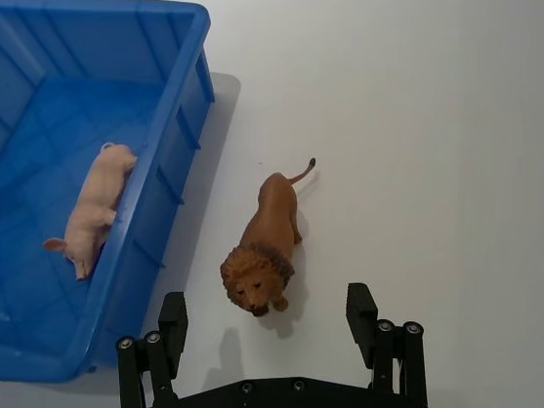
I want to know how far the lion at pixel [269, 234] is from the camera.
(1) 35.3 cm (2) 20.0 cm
2
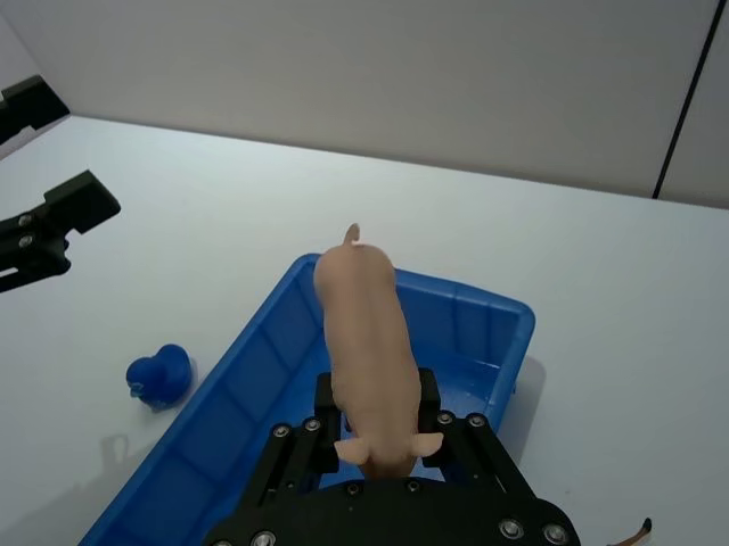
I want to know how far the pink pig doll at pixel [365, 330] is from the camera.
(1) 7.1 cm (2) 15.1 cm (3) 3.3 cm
2
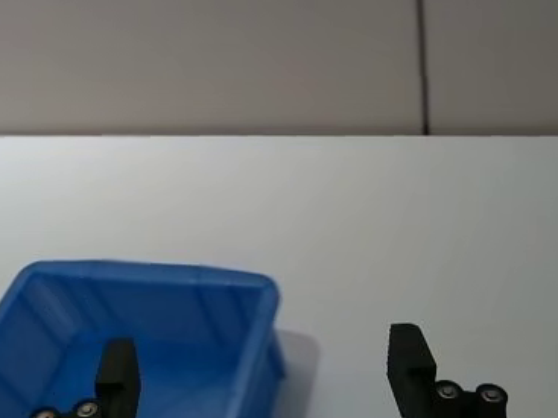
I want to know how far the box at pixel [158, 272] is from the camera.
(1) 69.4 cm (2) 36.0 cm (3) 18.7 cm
2
